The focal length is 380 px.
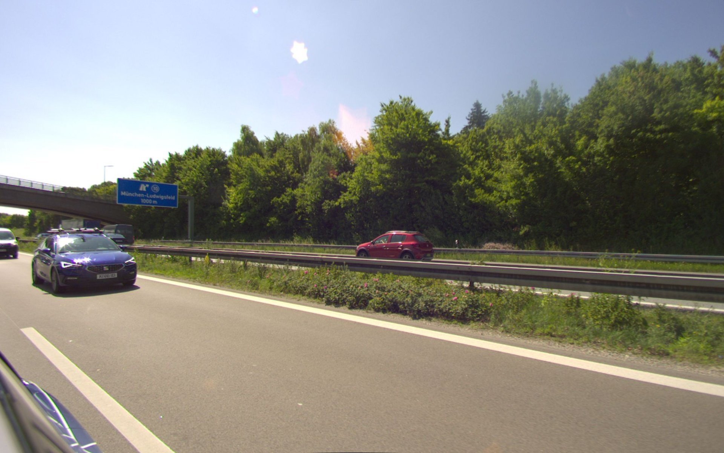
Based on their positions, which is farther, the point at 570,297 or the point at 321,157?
the point at 321,157

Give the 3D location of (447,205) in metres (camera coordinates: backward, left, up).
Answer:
(-32.94, -7.94, 1.70)

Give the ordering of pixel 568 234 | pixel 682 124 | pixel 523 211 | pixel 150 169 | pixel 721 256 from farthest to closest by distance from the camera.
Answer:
1. pixel 150 169
2. pixel 523 211
3. pixel 568 234
4. pixel 682 124
5. pixel 721 256

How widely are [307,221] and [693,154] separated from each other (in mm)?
34633

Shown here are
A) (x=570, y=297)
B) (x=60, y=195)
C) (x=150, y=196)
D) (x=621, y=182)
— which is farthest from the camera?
(x=60, y=195)

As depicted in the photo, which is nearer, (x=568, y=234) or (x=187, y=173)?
(x=568, y=234)

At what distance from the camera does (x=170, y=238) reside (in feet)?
219

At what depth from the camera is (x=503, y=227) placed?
29.7 meters

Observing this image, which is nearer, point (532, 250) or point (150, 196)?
point (532, 250)

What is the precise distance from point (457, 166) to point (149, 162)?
2559 inches

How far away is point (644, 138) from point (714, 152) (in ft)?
11.0

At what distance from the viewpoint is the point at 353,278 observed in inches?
350

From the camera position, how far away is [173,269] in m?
14.4

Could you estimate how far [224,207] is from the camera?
179 feet

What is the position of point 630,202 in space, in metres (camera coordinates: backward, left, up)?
(-23.57, -17.16, 1.41)

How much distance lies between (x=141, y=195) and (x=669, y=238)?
56.2m

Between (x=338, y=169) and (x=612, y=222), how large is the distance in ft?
96.6

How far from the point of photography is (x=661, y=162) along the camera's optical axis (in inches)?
859

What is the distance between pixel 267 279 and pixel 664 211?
2425cm

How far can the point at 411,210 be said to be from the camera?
117ft

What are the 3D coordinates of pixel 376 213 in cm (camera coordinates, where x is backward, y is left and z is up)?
(-3775, -205, 115)

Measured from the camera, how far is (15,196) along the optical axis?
174ft

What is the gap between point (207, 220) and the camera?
57817mm
